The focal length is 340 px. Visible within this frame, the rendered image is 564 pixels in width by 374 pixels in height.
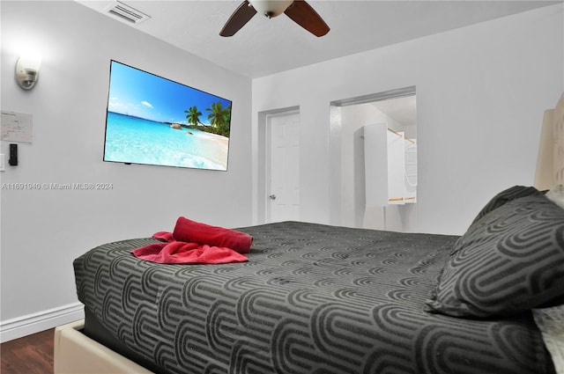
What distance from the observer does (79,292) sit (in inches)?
59.3

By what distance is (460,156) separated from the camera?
3.12m

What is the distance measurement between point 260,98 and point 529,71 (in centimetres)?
286

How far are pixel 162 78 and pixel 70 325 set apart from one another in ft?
7.92

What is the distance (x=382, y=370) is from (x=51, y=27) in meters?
3.13

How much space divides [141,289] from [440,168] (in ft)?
9.52

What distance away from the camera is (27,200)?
95.0 inches

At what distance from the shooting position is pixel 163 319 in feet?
3.59

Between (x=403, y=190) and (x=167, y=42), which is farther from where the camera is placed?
(x=403, y=190)

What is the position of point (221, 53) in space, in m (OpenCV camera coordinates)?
(-0.65, -1.45, 3.66)

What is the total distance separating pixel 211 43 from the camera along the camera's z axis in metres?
3.42

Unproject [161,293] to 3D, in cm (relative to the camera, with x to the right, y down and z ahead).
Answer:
(-40, 36, 113)

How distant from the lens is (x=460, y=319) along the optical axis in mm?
713

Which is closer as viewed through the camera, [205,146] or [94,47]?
[94,47]

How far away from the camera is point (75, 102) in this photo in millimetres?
2695

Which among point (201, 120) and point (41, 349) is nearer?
point (41, 349)

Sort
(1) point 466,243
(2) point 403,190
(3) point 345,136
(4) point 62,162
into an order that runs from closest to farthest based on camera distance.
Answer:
(1) point 466,243 < (4) point 62,162 < (3) point 345,136 < (2) point 403,190

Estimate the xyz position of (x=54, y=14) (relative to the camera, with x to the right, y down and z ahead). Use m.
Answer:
(-1.74, -1.32, 2.57)

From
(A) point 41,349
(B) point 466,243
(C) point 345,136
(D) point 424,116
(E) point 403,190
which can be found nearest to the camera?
(B) point 466,243

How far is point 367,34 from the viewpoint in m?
3.26

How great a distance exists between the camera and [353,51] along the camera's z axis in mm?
3652

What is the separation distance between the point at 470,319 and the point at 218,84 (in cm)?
379

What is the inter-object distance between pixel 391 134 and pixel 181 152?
322 cm
